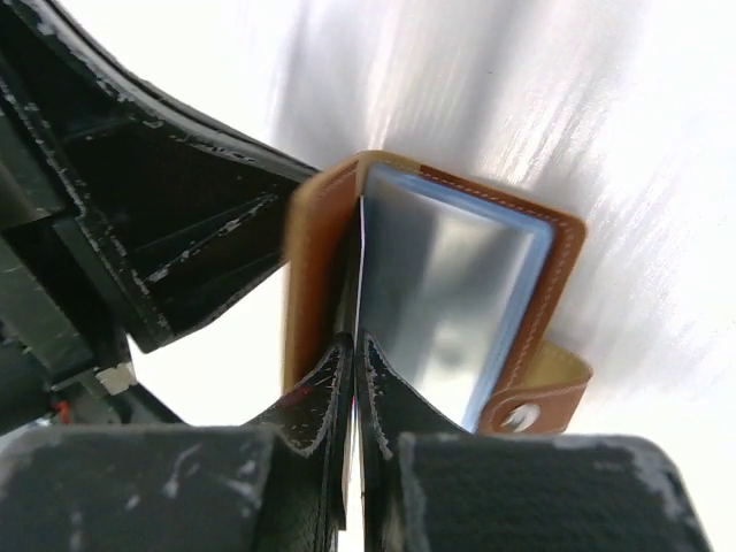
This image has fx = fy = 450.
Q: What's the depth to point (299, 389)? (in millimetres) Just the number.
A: 95
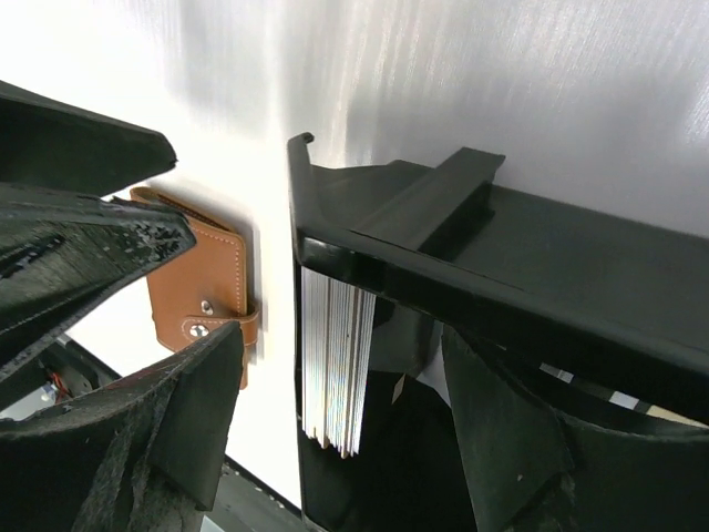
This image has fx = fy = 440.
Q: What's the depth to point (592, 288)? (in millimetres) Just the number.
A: 86
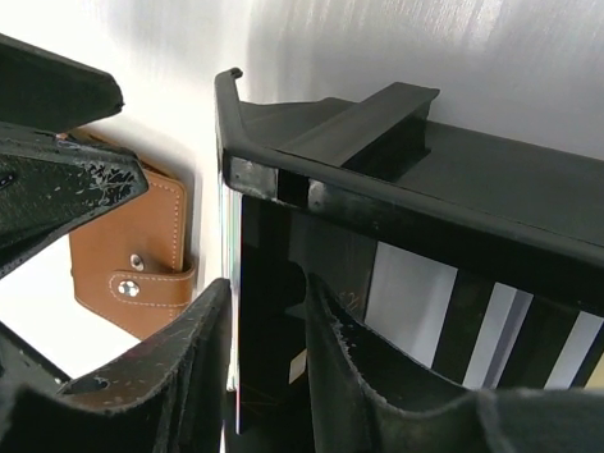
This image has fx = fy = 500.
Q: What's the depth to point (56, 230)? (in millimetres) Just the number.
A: 139
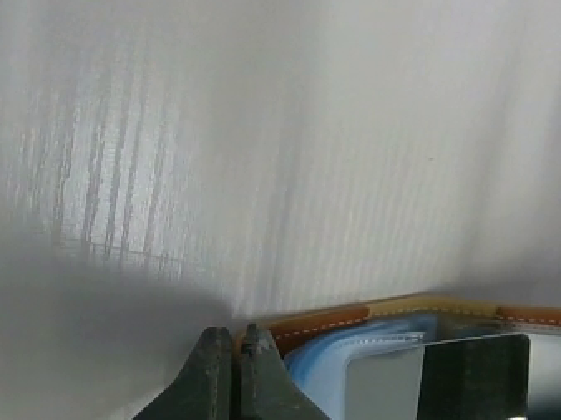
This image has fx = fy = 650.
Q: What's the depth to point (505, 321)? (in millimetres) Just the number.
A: 182
